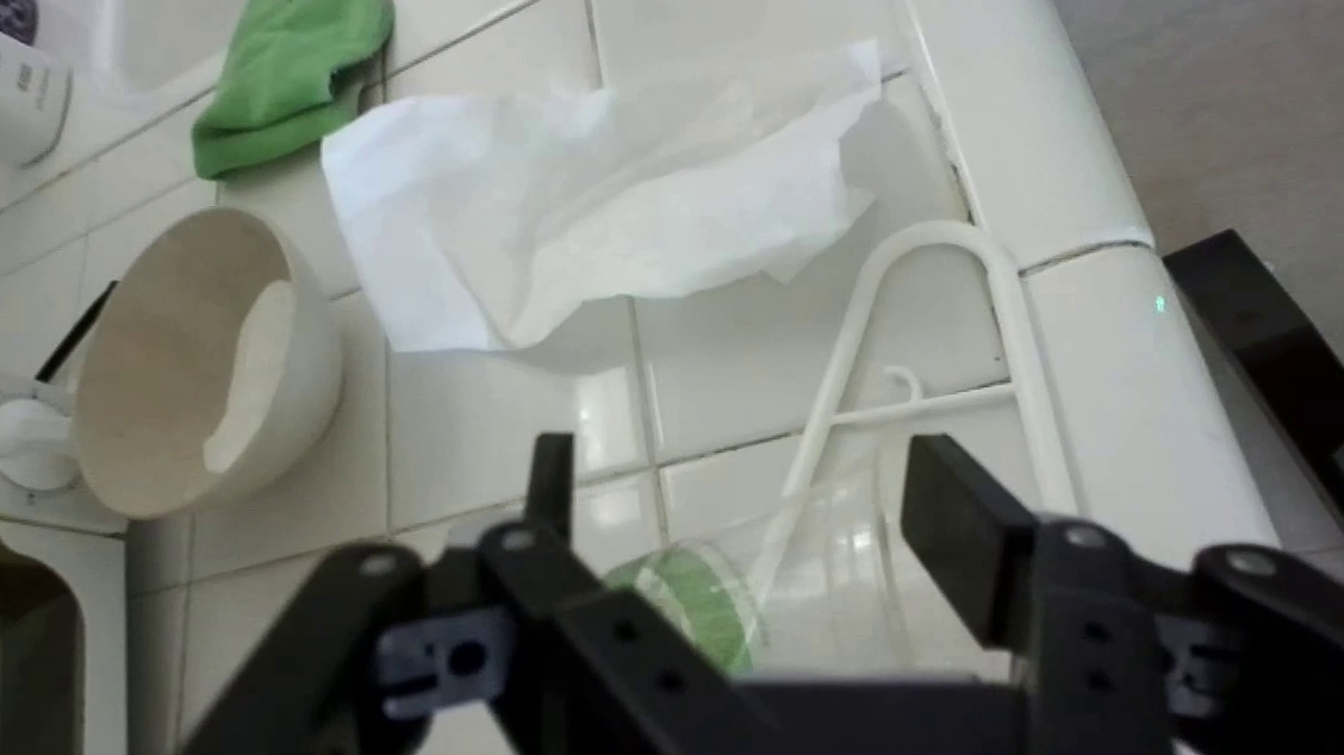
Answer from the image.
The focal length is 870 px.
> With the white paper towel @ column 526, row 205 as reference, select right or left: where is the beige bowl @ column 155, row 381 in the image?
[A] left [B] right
[A]
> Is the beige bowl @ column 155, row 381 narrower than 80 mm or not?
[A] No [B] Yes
[A]
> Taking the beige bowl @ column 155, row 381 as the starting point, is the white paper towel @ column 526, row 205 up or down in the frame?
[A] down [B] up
[B]
